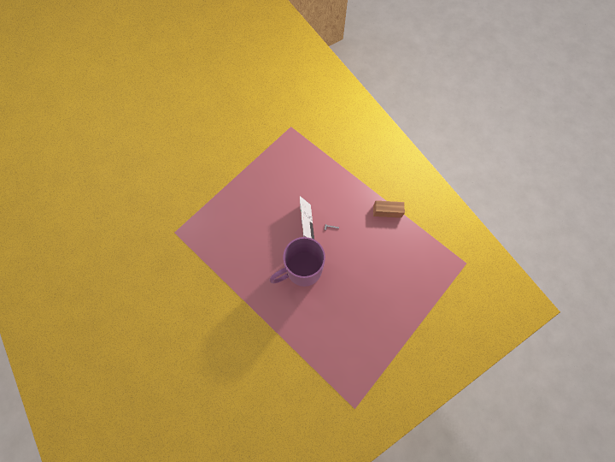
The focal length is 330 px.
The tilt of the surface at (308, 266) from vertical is 90°.
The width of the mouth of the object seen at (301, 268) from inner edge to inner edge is 81mm.
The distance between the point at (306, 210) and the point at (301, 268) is 140mm.
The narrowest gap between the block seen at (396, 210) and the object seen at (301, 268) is 174mm.
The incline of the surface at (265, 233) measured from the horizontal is 0°.
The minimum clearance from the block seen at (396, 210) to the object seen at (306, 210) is 153mm.
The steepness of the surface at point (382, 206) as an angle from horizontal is 0°.
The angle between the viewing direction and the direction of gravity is 19°.
